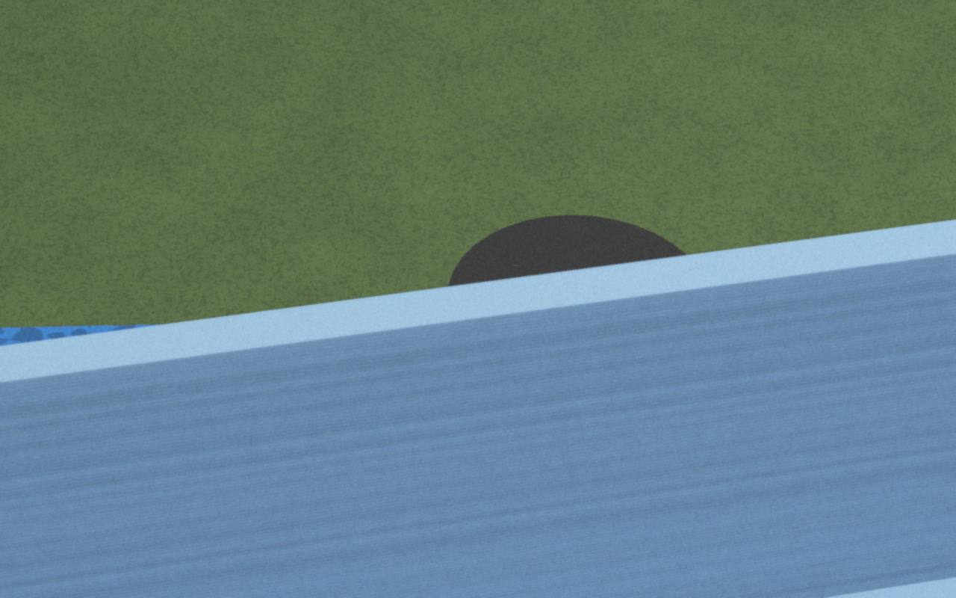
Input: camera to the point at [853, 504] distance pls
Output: Roughly 50.0 cm
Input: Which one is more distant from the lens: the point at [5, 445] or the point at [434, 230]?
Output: The point at [434, 230]
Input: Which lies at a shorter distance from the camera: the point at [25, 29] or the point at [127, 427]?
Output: The point at [127, 427]
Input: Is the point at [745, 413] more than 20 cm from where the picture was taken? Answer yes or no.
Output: Yes
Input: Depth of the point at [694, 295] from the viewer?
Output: Roughly 46.2 cm
